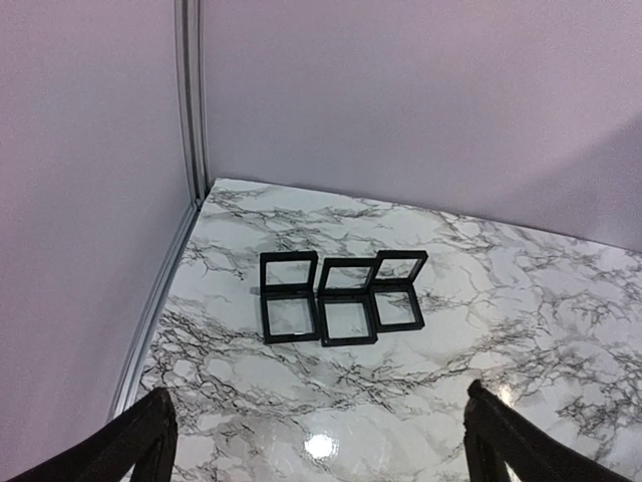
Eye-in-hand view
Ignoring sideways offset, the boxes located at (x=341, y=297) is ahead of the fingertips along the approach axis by 31 cm.
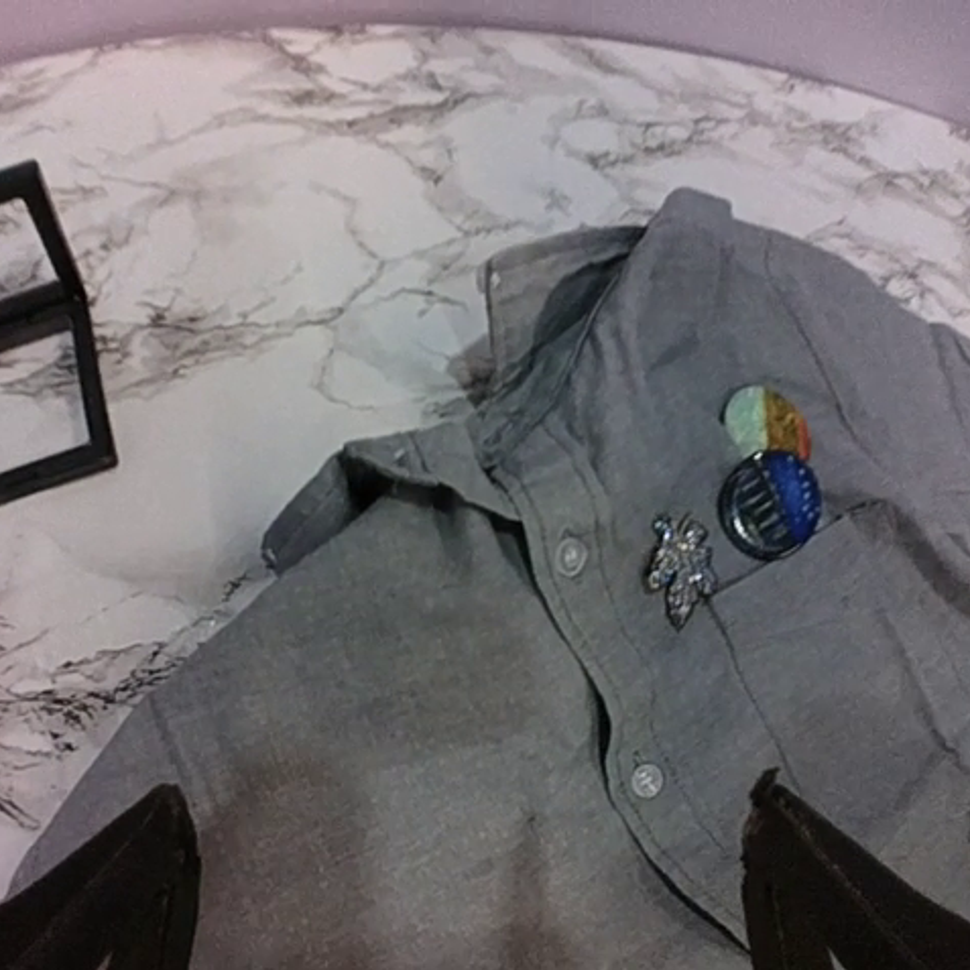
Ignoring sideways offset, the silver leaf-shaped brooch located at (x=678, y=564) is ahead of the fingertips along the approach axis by 14 cm.
